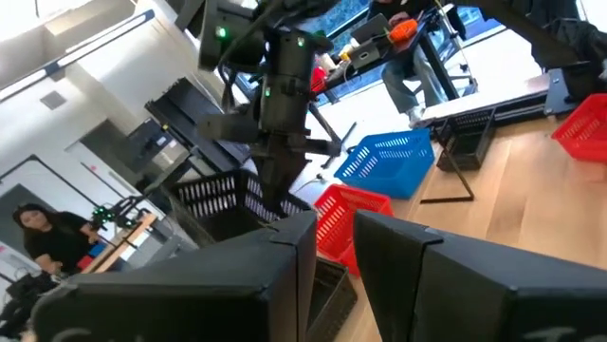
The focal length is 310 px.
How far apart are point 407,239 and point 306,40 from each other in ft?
1.081

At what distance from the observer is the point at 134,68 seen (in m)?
3.525

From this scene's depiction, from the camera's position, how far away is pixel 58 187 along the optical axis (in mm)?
3135

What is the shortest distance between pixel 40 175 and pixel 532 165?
4.015 m

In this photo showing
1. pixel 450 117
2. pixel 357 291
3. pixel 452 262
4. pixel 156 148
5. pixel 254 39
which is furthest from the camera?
pixel 156 148

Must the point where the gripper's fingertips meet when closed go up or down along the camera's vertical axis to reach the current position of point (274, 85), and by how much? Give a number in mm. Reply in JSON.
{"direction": "up", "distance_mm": 120}

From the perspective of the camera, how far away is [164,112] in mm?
3376

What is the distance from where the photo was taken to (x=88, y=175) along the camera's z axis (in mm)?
3293

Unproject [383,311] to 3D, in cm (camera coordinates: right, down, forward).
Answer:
(1.9, 3.4, 7.6)

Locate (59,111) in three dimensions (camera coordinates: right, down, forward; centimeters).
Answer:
(-265.6, -67.9, 326.4)

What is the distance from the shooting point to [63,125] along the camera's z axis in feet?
10.702

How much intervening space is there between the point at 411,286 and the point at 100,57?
4.256 metres

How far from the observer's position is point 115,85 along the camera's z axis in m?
3.416

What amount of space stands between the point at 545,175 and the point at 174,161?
8.736 feet

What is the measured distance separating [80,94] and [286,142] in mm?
4028

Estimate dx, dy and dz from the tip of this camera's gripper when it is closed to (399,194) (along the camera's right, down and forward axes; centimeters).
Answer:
(18.9, 2.2, 54.2)

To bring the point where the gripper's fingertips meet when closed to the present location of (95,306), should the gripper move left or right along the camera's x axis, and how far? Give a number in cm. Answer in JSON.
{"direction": "left", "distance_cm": 3.5}

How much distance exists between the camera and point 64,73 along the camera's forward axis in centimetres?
332.8

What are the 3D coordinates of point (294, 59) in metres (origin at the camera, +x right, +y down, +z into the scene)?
(-0.013, -0.130, 0.345)

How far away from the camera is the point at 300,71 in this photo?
348 mm

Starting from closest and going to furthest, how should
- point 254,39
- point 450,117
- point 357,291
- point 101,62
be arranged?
point 254,39, point 357,291, point 450,117, point 101,62

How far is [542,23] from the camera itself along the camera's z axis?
44.8 cm

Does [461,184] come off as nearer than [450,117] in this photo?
Yes

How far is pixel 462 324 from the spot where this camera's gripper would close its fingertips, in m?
0.066

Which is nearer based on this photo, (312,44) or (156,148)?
(312,44)

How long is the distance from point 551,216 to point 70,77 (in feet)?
14.151

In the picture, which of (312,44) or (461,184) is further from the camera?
(461,184)
